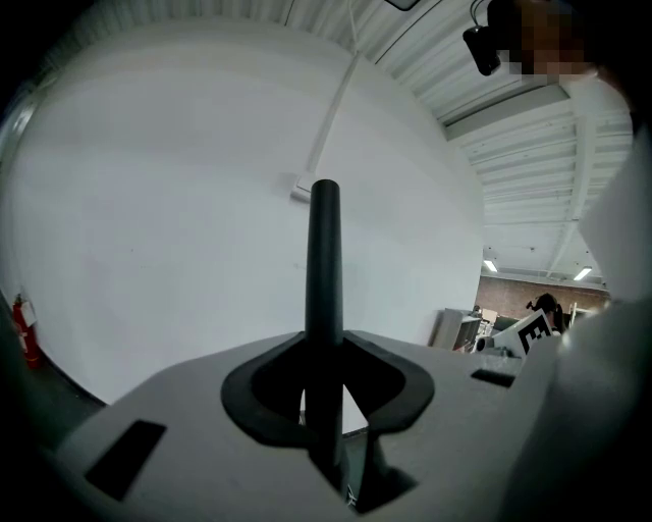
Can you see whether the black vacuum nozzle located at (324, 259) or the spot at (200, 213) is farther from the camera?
spot at (200, 213)

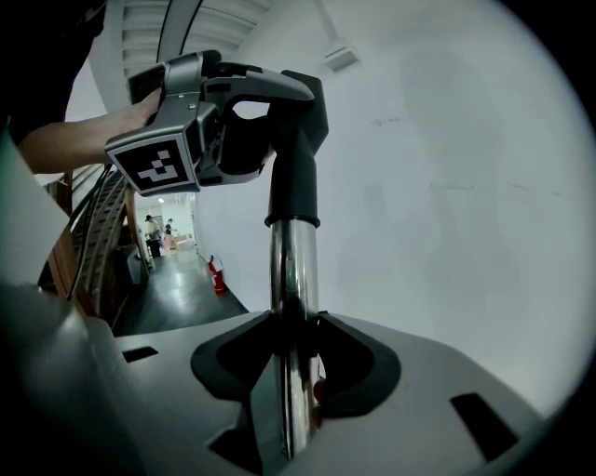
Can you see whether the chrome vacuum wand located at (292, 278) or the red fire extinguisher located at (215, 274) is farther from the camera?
red fire extinguisher

